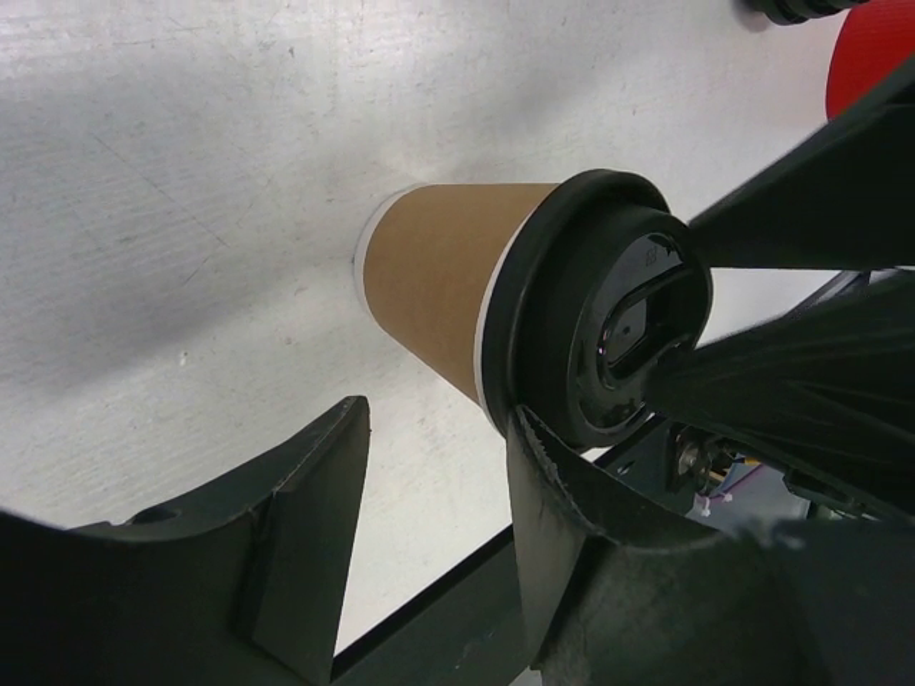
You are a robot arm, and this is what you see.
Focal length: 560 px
1. Could you tell me how far to the left or right the tan-brown paper cup near (433, 246) is from the fingers? In mm, please. A rough figure will do. Spell it out.
left two millimetres
2. If the end effector travels 22 millimetres straight along where it's pointed, does it stop short of the tan-brown paper cup near (433, 246)? Reply YES or NO.
YES
